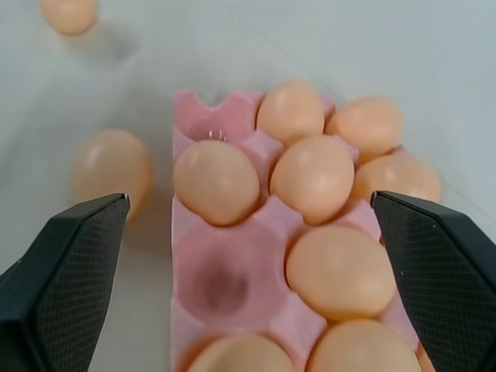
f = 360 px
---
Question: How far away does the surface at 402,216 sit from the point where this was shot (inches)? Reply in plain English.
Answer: I'd say 3.5 inches.

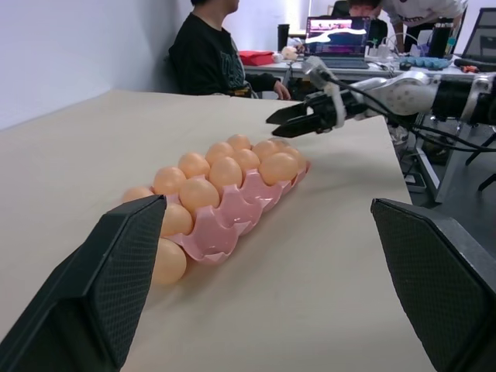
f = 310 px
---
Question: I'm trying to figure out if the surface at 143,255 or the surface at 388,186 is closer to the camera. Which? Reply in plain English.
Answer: That's the surface at 143,255.

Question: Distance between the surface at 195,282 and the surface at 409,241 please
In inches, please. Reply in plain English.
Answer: ~8.5 inches

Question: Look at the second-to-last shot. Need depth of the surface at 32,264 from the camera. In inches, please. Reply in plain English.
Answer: The surface at 32,264 sits about 2.5 inches away.

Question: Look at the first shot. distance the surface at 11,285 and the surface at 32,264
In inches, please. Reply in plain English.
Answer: I get 0.2 inches.

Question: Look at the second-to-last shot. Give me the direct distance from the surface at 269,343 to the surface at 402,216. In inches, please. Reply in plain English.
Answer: 2.7 inches or so.

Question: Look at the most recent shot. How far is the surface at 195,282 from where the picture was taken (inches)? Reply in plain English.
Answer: Maybe 10.4 inches.

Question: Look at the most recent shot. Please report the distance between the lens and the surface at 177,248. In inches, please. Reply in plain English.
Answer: That's 9.5 inches.

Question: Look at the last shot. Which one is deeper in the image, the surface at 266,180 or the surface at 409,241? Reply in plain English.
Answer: It would be the surface at 266,180.

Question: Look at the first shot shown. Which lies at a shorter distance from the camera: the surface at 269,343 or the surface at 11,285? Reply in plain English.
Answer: That's the surface at 11,285.

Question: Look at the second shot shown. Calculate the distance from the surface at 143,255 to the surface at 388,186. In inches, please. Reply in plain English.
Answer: Estimated: 15.7 inches.

